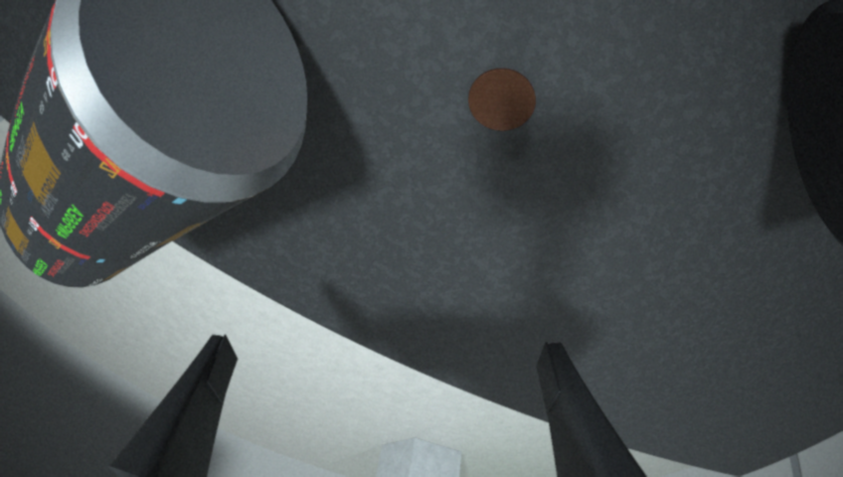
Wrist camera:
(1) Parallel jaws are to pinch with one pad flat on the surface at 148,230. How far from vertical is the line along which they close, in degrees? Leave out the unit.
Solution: 39
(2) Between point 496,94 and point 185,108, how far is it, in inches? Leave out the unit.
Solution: 3.3
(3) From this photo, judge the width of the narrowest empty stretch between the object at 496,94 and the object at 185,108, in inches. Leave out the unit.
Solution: 1.8
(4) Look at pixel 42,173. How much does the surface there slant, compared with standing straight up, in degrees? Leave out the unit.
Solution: 81
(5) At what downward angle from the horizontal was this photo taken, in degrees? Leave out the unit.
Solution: 45
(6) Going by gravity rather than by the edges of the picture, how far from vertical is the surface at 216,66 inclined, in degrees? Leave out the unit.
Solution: 0
